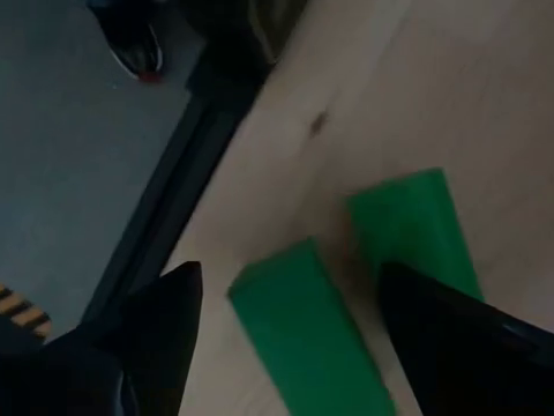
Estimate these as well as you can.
* **depth at point x=306, y=314 (centimetres):** 11.1
* **point x=394, y=111 depth from viewpoint (centimetres):** 13.4
* **point x=457, y=267 to point x=454, y=101 dist (centimetres):** 6.0
* **lens-to-point x=457, y=267 distance (centimetres):** 10.9
* **distance from camera to point x=264, y=177 (centimetres):** 13.9
* **real distance point x=207, y=125 to point x=326, y=74 (centimetres):** 4.7
* **est. distance point x=394, y=111 to point x=306, y=314 (centimetres):** 7.6
* **point x=454, y=101 depth value (centimetres):** 13.3
